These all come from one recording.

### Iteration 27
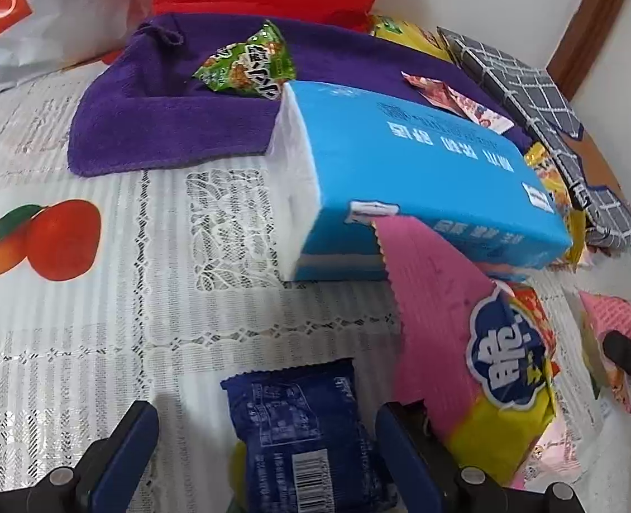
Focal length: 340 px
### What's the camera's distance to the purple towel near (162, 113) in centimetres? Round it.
16 centimeters

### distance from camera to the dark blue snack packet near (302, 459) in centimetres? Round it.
10 centimeters

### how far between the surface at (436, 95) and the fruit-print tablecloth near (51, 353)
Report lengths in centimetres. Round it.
38 centimeters


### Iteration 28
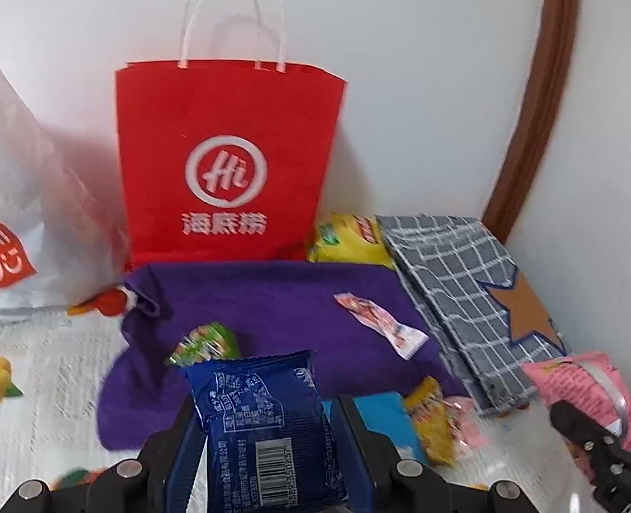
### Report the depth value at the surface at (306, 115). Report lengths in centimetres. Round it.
34 centimeters

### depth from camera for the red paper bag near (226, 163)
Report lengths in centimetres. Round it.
35 centimeters

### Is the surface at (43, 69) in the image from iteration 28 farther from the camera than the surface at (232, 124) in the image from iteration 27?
yep

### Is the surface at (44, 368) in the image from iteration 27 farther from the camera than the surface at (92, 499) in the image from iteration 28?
yep

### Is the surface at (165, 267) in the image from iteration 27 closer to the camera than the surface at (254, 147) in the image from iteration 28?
yep

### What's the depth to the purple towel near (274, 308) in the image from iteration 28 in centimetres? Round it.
42 centimeters

